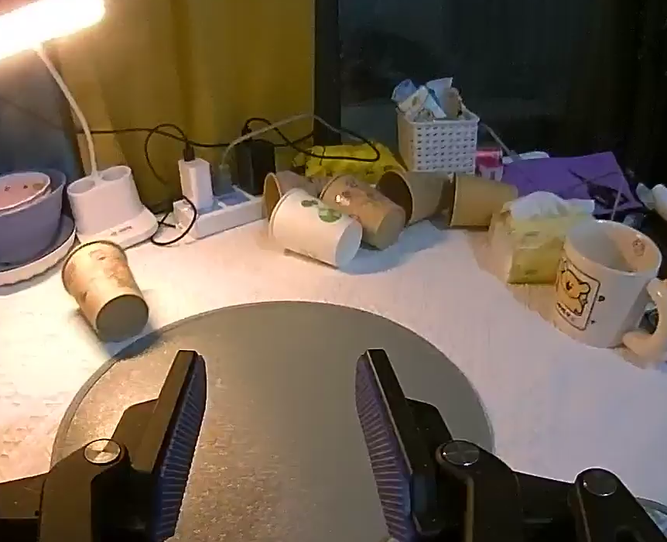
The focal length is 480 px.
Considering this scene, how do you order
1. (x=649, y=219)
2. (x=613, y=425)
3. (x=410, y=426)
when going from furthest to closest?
(x=649, y=219) → (x=613, y=425) → (x=410, y=426)

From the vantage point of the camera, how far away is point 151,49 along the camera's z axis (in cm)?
52.4

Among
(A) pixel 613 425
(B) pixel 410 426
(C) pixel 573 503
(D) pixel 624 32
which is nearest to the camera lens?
(C) pixel 573 503

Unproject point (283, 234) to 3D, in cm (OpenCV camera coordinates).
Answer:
(-5.4, -3.9, 51.3)

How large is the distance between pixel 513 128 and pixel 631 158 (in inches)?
13.09

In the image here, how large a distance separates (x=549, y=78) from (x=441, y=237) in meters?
0.713

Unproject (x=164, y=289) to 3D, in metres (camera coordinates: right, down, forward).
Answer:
(-0.177, 0.021, 0.478)

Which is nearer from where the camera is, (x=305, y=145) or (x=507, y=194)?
(x=507, y=194)

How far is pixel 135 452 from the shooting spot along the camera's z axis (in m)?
0.079

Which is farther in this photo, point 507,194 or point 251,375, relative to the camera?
point 507,194

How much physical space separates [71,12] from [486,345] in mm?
481

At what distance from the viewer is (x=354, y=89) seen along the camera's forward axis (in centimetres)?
73.1

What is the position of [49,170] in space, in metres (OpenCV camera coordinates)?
(-0.368, -0.128, 0.532)

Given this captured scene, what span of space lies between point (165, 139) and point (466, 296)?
1.356 feet

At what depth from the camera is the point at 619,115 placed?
100.1 centimetres

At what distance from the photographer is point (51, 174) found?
528 millimetres

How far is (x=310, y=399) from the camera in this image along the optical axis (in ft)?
1.138

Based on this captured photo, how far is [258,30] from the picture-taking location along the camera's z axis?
529 mm

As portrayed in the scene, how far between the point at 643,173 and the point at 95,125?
1.170 meters

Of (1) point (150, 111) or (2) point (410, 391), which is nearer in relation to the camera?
(2) point (410, 391)

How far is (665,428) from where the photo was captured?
295mm

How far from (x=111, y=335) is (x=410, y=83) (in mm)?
507

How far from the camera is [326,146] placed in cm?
65.3
